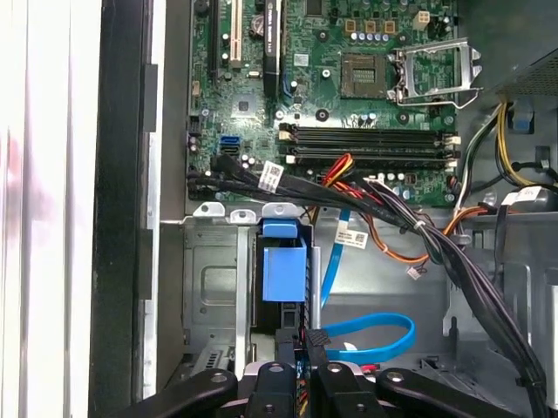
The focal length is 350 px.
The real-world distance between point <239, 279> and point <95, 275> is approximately 6cm.
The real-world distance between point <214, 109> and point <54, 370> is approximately 28cm.
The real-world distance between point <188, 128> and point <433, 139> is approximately 22cm.
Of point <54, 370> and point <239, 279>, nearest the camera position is point <239, 279>.
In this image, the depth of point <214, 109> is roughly 31cm.
